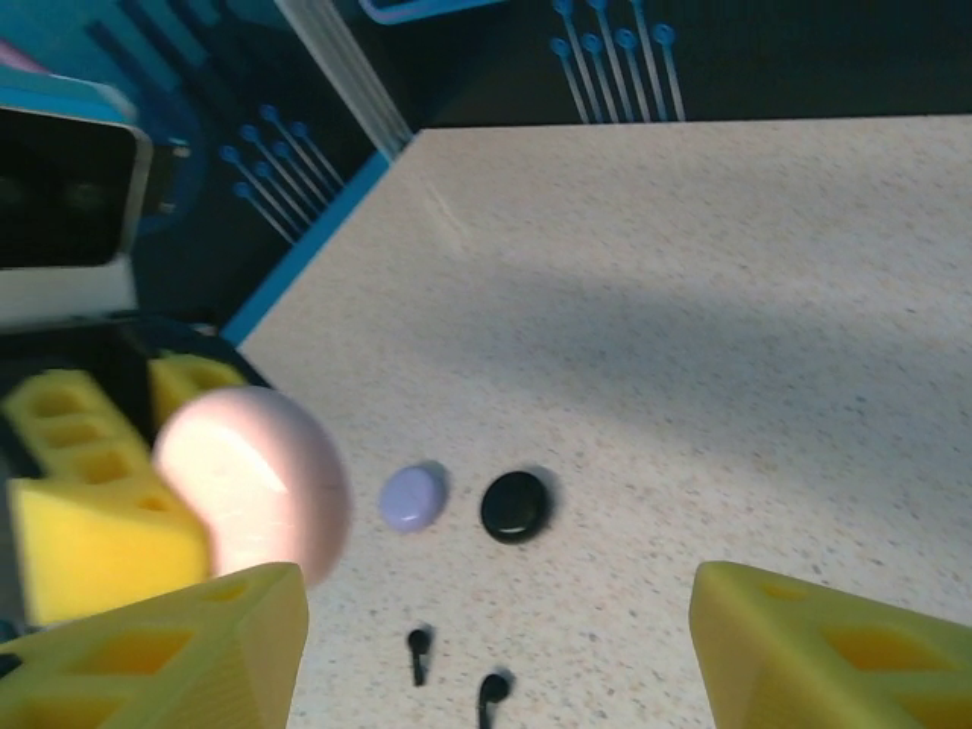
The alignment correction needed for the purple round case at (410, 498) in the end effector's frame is 58mm to the left and 198mm down.
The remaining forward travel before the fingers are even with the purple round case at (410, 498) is 272mm.
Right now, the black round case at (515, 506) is 296mm from the gripper tips.
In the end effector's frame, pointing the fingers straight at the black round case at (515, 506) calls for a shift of 15mm to the right and 176mm down.
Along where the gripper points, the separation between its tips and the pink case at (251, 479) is 28mm.
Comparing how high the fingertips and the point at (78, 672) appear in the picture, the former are higher.
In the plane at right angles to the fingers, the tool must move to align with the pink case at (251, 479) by 49mm to the left and 0mm up.
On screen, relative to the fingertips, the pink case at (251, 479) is higher.
